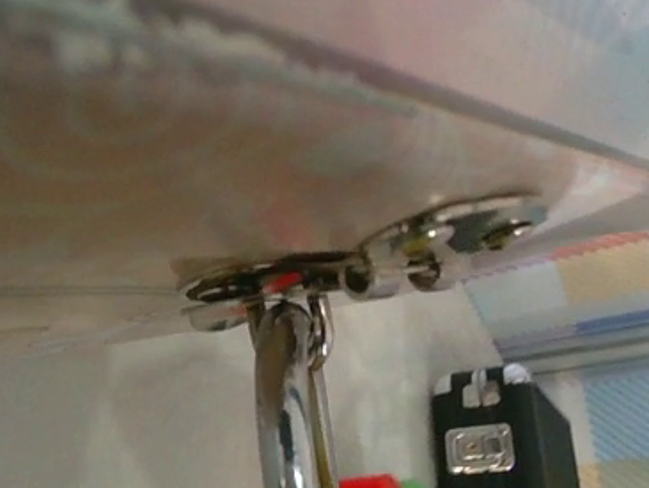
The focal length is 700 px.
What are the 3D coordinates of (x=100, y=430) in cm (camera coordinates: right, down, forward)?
(-5.7, 4.8, 17.7)

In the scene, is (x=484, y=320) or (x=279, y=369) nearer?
(x=279, y=369)

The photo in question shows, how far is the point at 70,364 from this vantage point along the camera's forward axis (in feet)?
0.57

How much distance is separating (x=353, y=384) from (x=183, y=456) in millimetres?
146

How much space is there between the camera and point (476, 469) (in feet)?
1.35

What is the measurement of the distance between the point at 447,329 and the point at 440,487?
5.70 inches

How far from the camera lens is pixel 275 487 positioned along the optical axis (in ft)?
0.21

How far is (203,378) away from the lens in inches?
8.80

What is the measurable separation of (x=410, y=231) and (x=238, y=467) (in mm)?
175

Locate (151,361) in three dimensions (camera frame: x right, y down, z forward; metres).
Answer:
(-0.050, 0.034, 0.202)

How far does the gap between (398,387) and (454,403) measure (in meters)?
0.06

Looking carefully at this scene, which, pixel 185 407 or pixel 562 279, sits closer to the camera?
pixel 185 407

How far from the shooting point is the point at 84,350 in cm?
17.8

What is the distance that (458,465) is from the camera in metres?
0.42

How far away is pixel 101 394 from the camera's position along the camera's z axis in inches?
7.09

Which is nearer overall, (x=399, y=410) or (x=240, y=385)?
(x=240, y=385)

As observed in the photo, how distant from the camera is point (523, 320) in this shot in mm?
744

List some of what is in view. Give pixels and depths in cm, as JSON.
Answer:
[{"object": "small brass padlock", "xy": [288, 435], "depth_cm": 6.5}]
